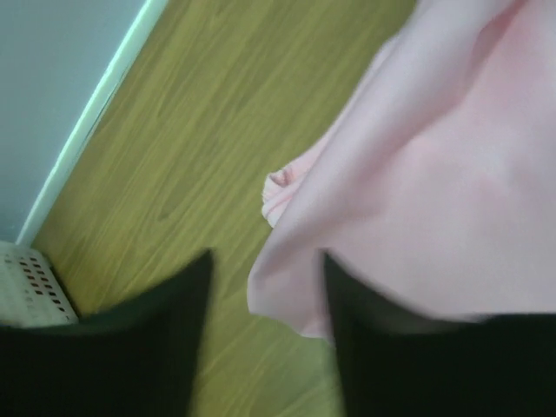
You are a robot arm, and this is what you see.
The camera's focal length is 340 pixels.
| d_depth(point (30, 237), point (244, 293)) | 16 centimetres |
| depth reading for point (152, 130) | 31 centimetres |
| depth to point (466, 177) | 17 centimetres |
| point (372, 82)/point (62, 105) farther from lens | point (62, 105) |
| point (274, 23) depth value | 25 centimetres |
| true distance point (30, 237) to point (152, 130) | 23 centimetres |
